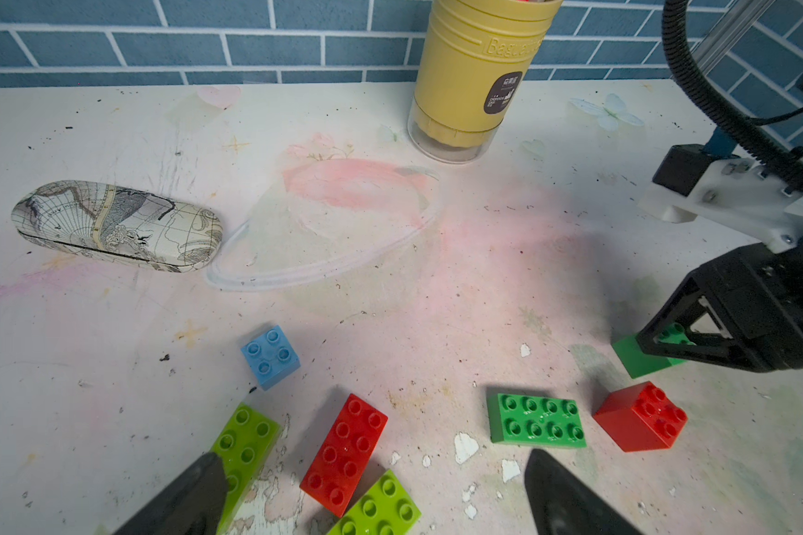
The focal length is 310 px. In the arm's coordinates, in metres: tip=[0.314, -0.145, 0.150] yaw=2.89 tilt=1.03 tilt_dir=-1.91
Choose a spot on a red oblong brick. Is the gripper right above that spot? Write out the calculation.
Red oblong brick: at (344, 454)
Where the gripper would land: (347, 469)
Offset right in the image ≈ -0.002 m
Offset up in the image ≈ 0.008 m
Image right, in the arm's axes = (cos(yaw), sin(yaw)) = (cos(2.89), sin(2.89)) = (-0.969, 0.249)
Image up, in the arm's axes = (-sin(yaw), cos(yaw)) = (-0.249, -0.969)
Move = offset right · image right + offset up · image up = -0.002 · (-0.969, 0.249) + 0.008 · (-0.249, -0.969) = (0.000, -0.008) m
New position = tip + move = (0.314, -0.145) + (0.000, -0.008) = (0.314, -0.153) m
Distance to move = √(0.000² + (-0.008)²) = 0.008 m
Lined up (within 0.02 m)? 0.008 < 0.02, so yes
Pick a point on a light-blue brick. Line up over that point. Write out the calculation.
Light-blue brick: at (269, 357)
Where the gripper would land: (347, 469)
Offset right in the image ≈ -0.061 m
Offset up in the image ≈ 0.068 m
Image right, in the arm's axes = (cos(yaw), sin(yaw)) = (cos(2.89), sin(2.89)) = (-0.969, 0.249)
Image up, in the arm's axes = (-sin(yaw), cos(yaw)) = (-0.249, -0.969)
Move = offset right · image right + offset up · image up = -0.061 · (-0.969, 0.249) + 0.068 · (-0.249, -0.969) = (0.042, -0.081) m
New position = tip + move = (0.314, -0.145) + (0.042, -0.081) = (0.356, -0.226) m
Distance to move = √(0.042² + (-0.081)²) = 0.091 m
Lined up already (within 0.02 m)? 0.091 ≥ 0.02, so no
